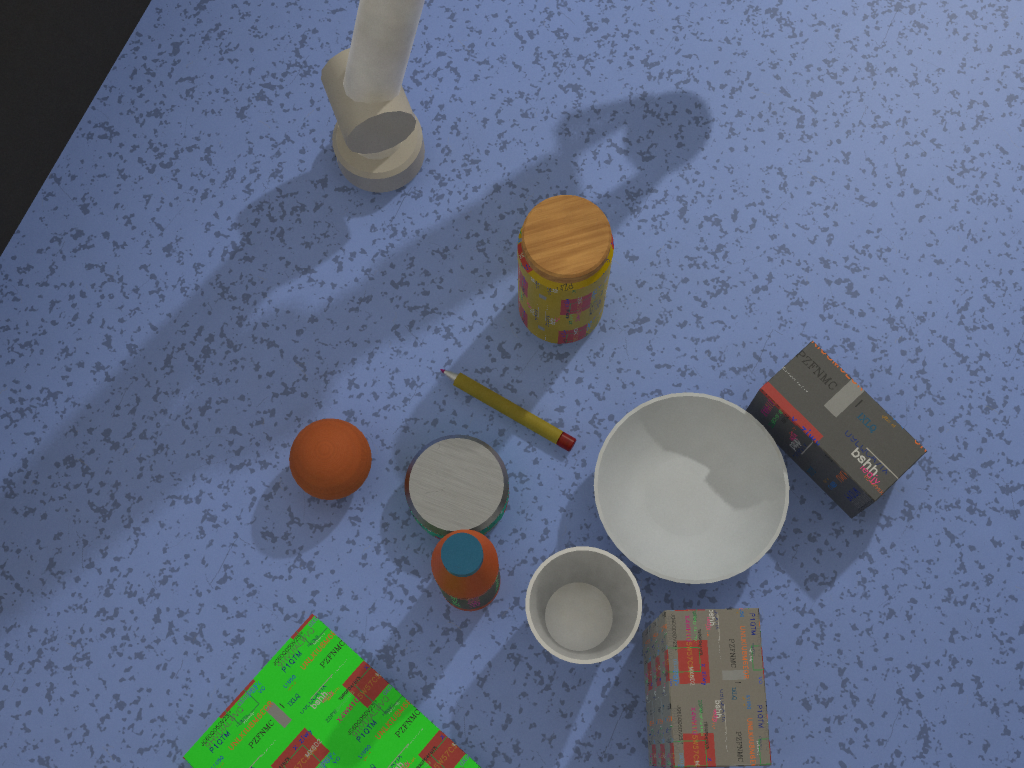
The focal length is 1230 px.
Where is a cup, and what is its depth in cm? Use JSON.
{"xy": [583, 605], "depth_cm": 100.0}
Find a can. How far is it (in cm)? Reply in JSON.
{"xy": [457, 486], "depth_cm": 99.8}
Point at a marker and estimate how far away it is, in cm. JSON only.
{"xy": [511, 410], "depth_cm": 103.9}
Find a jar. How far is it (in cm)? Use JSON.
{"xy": [563, 268], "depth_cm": 92.4}
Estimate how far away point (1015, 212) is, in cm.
110.1
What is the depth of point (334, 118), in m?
1.13
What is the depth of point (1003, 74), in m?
1.14
